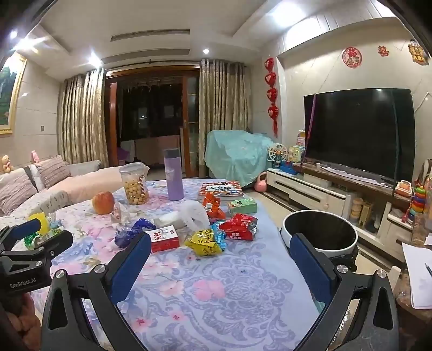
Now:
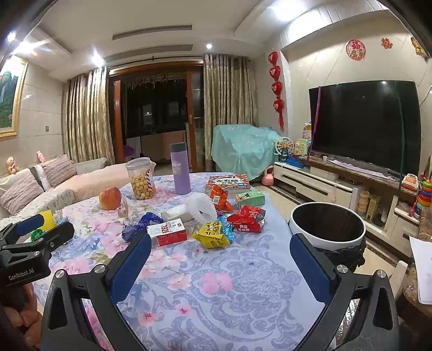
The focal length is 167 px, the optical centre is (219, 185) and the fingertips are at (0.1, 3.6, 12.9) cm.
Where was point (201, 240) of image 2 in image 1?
[194, 248]
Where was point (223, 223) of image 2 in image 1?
[215, 230]
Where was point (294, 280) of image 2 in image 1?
[285, 288]
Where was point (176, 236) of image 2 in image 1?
[168, 243]
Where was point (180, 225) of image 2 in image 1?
[173, 232]
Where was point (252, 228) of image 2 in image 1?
[244, 236]
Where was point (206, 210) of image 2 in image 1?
[198, 217]
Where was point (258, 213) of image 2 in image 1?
[250, 221]
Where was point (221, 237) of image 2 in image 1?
[213, 245]
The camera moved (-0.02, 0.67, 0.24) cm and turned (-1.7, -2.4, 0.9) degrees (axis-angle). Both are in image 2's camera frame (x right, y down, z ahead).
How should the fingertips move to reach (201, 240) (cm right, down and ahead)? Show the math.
Match in image 1: (194, 248)
Lens distortion: small
Corrected for the turn = (194, 248) rotated by (1.7, 2.4, -0.9) degrees = (202, 242)
Shift in y = 242 − 240 = 2 px, too small to triangulate
Depth ≈ 31.0 cm
Right of the camera ≈ -3.5 cm
Down from the camera ≈ 10.8 cm
From the fingertips = (right, down, depth) − fingertips = (-3.5, 10.8, 31.0) − (0.1, 3.6, 12.9) = (-3.6, 7.2, 18.1) cm
Between the fingers? no
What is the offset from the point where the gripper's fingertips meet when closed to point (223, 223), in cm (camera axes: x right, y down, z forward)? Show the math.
Match in image 1: (215, 230)
Lens distortion: small
Corrected for the turn = (215, 230) rotated by (1.7, 2.4, -0.9) degrees = (223, 225)
Shift in y = 225 − 223 = 2 px, too small to triangulate
Depth ≈ 37.7 cm
Right of the camera = (x − centre x) × depth ÷ focal length = (223 − 219) × 37.7 ÷ 167 = 0.9 cm
Down from the camera = (y − centre y) × depth ÷ focal length = (223 − 185) × 37.7 ÷ 167 = 8.6 cm
From the fingertips = (right, down, depth) − fingertips = (0.9, 8.6, 37.7) − (0.1, 3.6, 12.9) = (0.8, 5.0, 24.8) cm
Between the fingers? no
